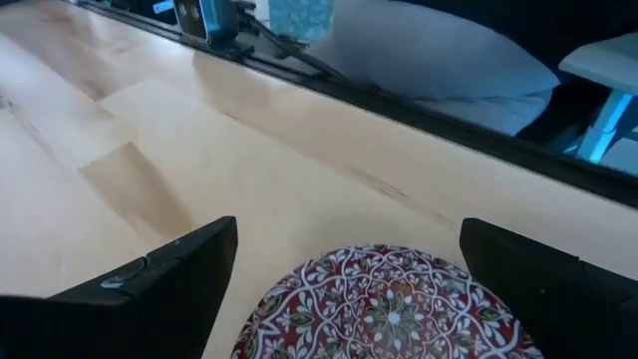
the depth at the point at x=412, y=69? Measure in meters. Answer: Approx. 0.510 m.
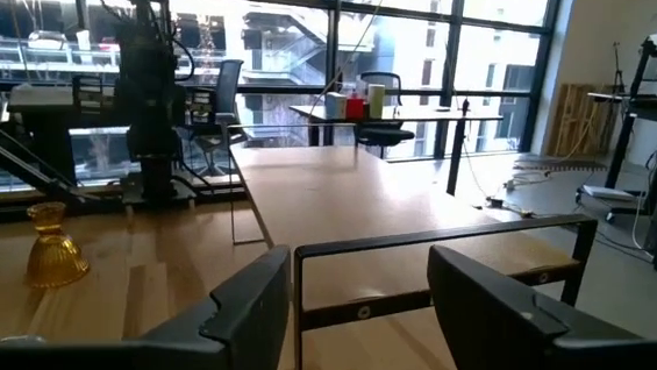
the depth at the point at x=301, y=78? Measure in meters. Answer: Approx. 3.545 m.
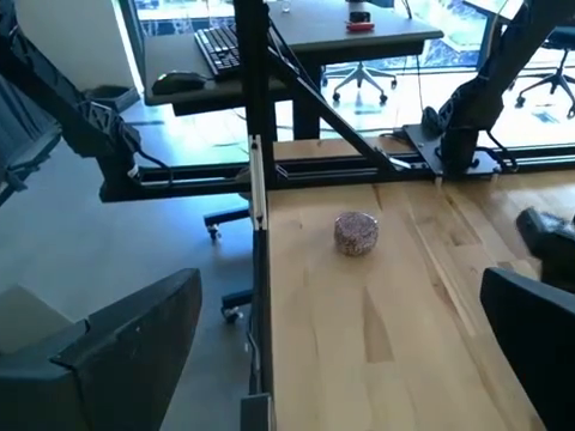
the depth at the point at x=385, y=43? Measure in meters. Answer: Approx. 0.998 m.
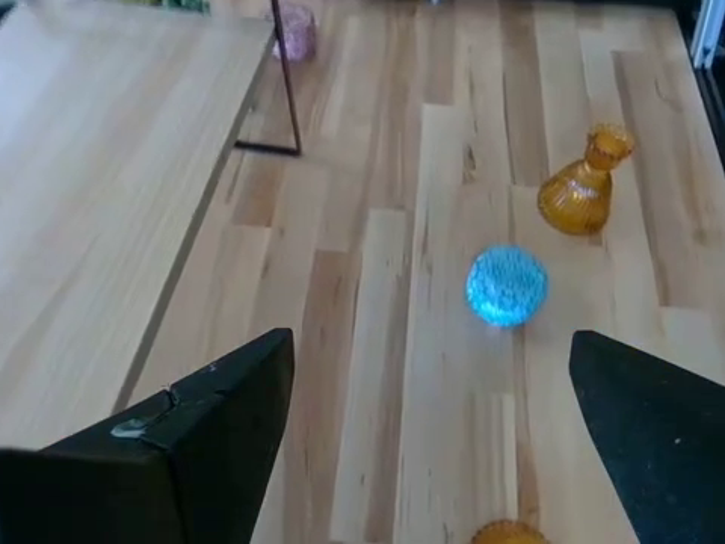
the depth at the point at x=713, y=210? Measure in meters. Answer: Approx. 0.465 m.
